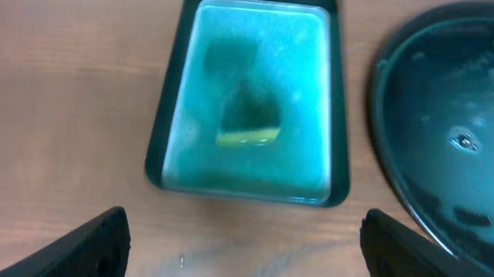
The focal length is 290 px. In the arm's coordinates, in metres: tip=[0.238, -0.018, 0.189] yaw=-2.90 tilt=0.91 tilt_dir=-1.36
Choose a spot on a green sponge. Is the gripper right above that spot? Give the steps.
Green sponge: at (248, 120)
Where the gripper would land: (235, 248)
Error right in the picture ≈ 0.010 m
Error up in the picture ≈ 0.117 m
Picture right, in the arm's axes = (cos(yaw), sin(yaw)) = (cos(-2.90), sin(-2.90)) = (-0.971, -0.239)
Picture up, in the arm's axes = (-sin(yaw), cos(yaw)) = (0.239, -0.971)
Move = error right * picture right + error up * picture up = 0.010 * (-0.971, -0.239) + 0.117 * (0.239, -0.971) = (0.018, -0.116) m
Goal = tip + move = (0.238, -0.018) + (0.018, -0.116) = (0.256, -0.134) m
Length of the move = sqrt(0.018^2 + (-0.116)^2) = 0.117 m
Lined up (within 0.02 m)? 0.117 >= 0.02, so no
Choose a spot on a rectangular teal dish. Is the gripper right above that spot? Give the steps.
Rectangular teal dish: at (339, 93)
Where the gripper would land: (235, 248)
Error right in the picture ≈ 0.116 m
Error up in the picture ≈ 0.164 m
Picture right, in the arm's axes = (cos(yaw), sin(yaw)) = (cos(-2.90), sin(-2.90)) = (-0.971, -0.239)
Picture up, in the arm's axes = (-sin(yaw), cos(yaw)) = (0.239, -0.971)
Move = error right * picture right + error up * picture up = 0.116 * (-0.971, -0.239) + 0.164 * (0.239, -0.971) = (-0.073, -0.187) m
Goal = tip + move = (0.238, -0.018) + (-0.073, -0.187) = (0.165, -0.205) m
Length of the move = sqrt((-0.073)^2 + (-0.187)^2) = 0.201 m
Lined up (within 0.02 m)? 0.201 >= 0.02, so no
